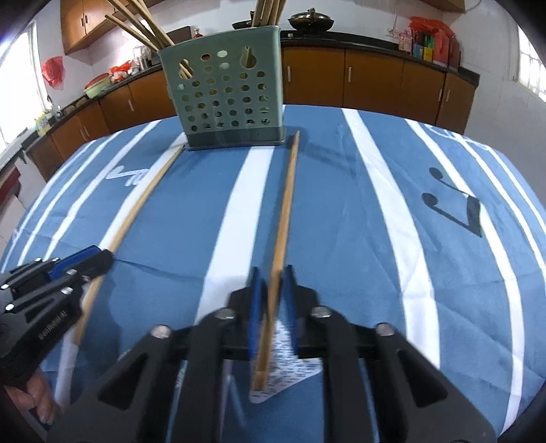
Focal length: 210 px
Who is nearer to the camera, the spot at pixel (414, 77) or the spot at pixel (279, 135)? spot at pixel (279, 135)
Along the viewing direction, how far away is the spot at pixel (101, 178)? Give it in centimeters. 24.7
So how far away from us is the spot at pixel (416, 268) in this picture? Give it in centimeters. 12.5
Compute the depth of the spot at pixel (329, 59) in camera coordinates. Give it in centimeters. 95.7
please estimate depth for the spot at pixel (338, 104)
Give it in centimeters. 119.5
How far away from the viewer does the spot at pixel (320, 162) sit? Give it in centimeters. 21.3
